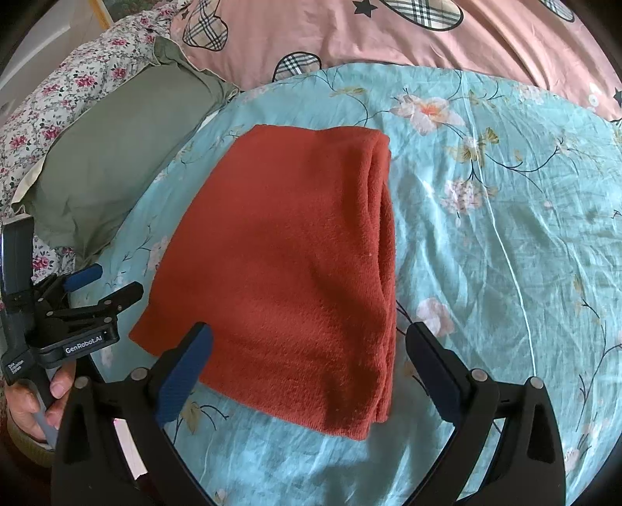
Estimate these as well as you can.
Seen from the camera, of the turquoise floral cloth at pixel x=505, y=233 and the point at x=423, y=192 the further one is the point at x=423, y=192.
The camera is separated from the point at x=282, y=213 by 200 millimeters.
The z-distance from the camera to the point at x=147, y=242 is 329 millimeters.
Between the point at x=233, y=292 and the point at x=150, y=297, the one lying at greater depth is the point at x=150, y=297.
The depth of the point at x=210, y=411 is 158 millimeters.
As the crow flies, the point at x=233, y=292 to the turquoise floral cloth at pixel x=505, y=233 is 244 millimeters.
